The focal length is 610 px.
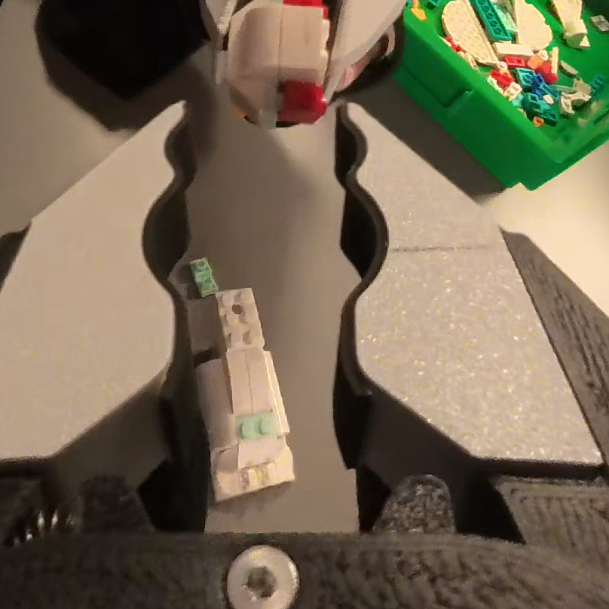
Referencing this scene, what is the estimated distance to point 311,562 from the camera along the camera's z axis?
58 mm

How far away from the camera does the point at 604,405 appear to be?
0.247 ft

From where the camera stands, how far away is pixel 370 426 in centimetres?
7.8

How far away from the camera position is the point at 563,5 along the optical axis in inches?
18.70

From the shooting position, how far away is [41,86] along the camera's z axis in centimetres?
27.9

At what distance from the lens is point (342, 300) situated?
0.997 ft

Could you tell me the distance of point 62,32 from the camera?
28.5cm

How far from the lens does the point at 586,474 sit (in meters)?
0.070

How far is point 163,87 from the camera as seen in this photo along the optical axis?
0.308m

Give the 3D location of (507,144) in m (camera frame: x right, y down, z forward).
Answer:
(0.114, -0.094, 0.340)
